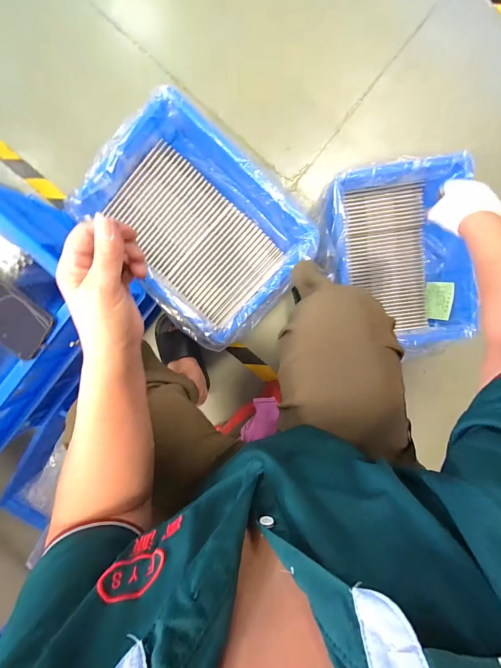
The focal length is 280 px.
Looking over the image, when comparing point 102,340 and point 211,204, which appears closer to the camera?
point 102,340

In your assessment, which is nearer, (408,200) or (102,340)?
(102,340)

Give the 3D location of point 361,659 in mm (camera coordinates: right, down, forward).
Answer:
(48, 141, 123)

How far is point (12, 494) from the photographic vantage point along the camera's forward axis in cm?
72.1

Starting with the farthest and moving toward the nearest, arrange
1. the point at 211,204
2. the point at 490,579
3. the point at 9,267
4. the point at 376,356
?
the point at 211,204 > the point at 9,267 > the point at 376,356 > the point at 490,579

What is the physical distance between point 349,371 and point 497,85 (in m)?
0.898

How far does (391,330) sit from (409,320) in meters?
0.524

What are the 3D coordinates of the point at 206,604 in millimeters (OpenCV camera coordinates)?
(-25, 154, 162)

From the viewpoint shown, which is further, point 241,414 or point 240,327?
point 241,414

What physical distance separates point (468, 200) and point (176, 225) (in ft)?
1.731

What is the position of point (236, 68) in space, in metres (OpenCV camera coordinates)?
(-0.042, -0.824, 0.881)

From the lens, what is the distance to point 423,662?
0.110 m

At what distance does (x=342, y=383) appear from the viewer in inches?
12.96

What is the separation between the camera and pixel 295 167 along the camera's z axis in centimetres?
72.7

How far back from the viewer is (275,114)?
788 millimetres

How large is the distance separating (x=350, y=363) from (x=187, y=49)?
1219 mm

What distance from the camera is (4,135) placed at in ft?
2.464

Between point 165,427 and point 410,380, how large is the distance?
72.6cm

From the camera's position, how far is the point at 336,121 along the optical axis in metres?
0.713

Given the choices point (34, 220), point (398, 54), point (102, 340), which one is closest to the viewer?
point (102, 340)

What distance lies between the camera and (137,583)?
19.9 cm

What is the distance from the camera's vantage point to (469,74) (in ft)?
2.265

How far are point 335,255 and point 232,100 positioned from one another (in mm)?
592
